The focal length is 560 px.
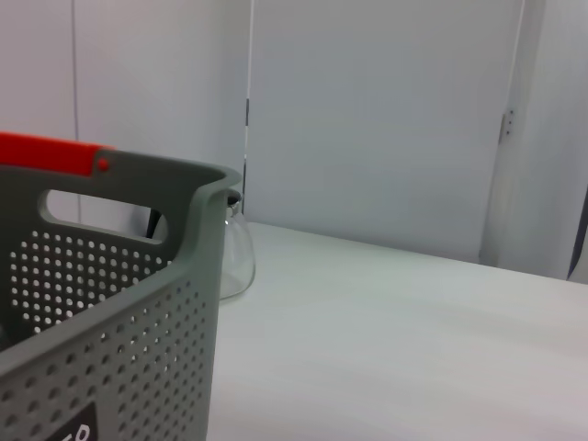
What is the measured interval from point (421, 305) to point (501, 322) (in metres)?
0.086

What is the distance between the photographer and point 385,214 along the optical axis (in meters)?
0.863

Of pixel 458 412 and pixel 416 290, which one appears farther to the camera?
pixel 416 290

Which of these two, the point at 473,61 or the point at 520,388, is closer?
the point at 520,388

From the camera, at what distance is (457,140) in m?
0.809

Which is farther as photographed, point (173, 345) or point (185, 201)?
point (185, 201)

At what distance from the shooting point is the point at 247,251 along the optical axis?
676 mm

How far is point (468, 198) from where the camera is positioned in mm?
825

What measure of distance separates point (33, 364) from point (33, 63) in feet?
1.283

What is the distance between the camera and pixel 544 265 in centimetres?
89.2

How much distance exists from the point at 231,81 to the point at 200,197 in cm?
61.2

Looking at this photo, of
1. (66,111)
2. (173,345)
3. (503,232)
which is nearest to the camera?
(173,345)

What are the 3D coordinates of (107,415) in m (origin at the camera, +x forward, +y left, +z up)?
(0.251, 0.080, -0.085)

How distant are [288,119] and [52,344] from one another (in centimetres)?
70.6

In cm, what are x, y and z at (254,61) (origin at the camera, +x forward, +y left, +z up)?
(86.6, 5.2, 25.1)

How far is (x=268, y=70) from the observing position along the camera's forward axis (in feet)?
2.832

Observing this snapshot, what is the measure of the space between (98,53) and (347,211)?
0.445m

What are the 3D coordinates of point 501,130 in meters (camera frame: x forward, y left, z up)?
(0.794, -0.300, 0.131)

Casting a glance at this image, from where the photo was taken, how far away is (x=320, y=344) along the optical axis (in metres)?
0.534

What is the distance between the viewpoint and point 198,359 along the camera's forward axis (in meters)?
0.336

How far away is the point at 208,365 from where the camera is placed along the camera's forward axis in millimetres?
350

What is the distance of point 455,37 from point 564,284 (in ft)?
1.200

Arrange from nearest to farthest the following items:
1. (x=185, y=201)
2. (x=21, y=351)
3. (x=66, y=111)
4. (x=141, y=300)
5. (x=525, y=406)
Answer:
(x=21, y=351) → (x=141, y=300) → (x=185, y=201) → (x=525, y=406) → (x=66, y=111)
